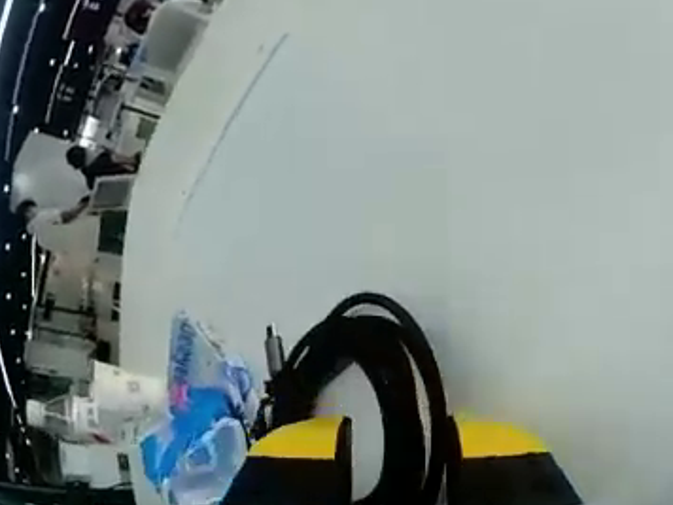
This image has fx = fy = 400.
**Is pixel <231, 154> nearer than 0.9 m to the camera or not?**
Yes

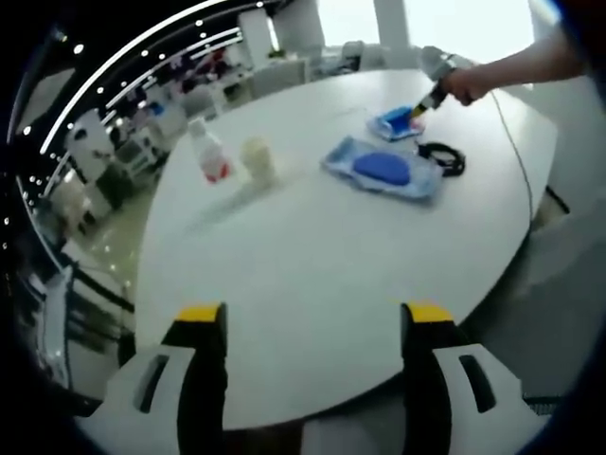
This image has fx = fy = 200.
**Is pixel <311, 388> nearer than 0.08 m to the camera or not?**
No

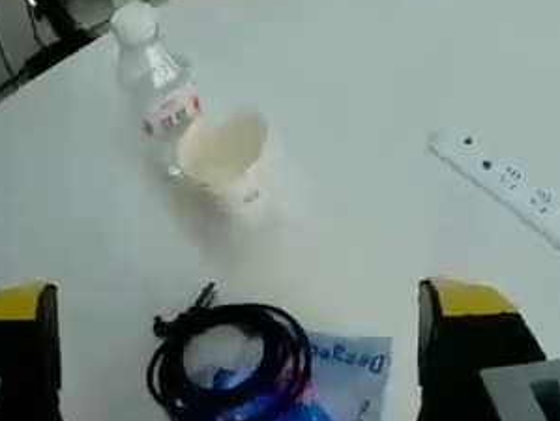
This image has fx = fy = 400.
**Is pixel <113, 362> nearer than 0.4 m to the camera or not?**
Yes

